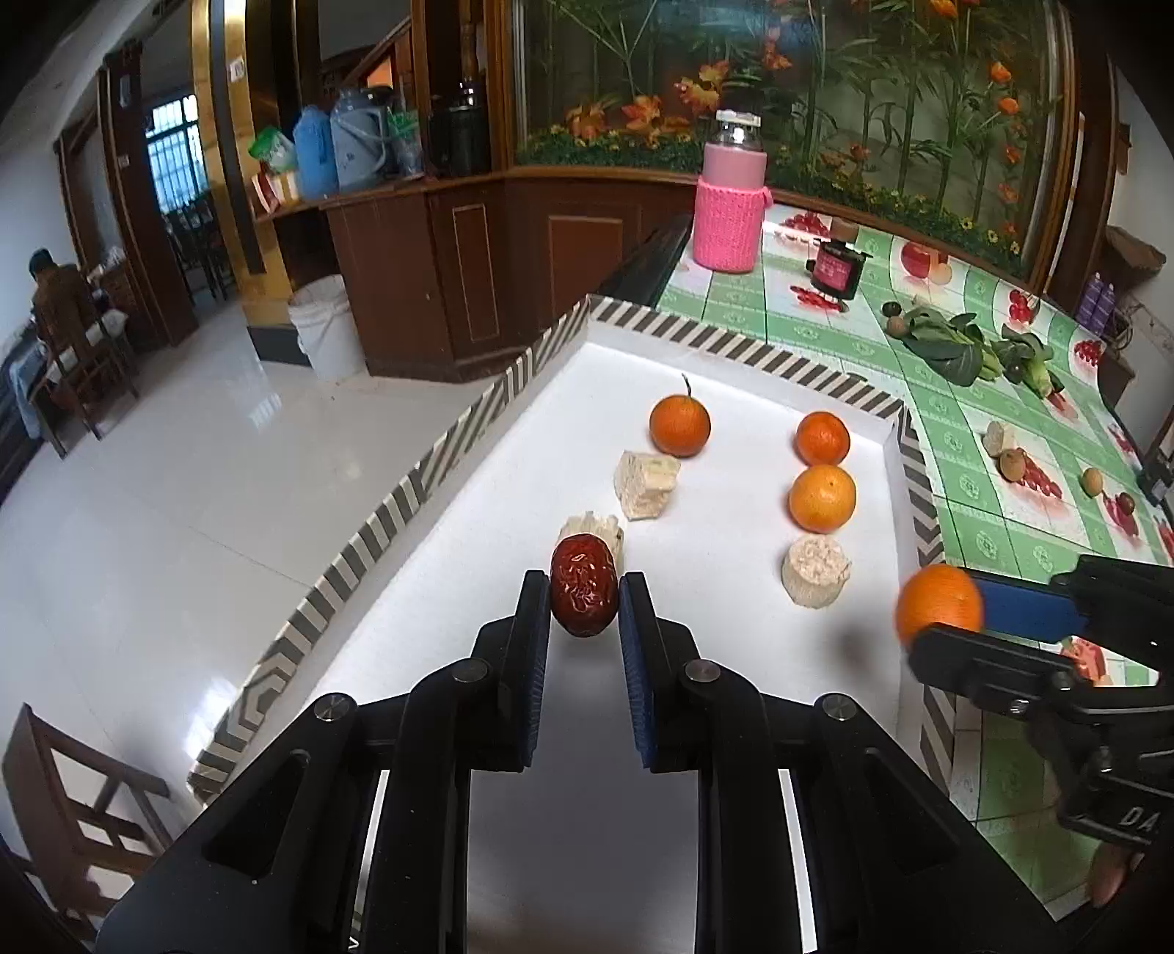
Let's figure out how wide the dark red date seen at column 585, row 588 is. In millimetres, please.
17
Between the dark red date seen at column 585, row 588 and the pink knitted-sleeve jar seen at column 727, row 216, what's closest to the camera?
dark red date
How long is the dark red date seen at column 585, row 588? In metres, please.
0.028
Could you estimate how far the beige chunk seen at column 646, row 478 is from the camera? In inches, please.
7.2
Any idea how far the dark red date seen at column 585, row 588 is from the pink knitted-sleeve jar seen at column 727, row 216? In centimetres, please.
44.4
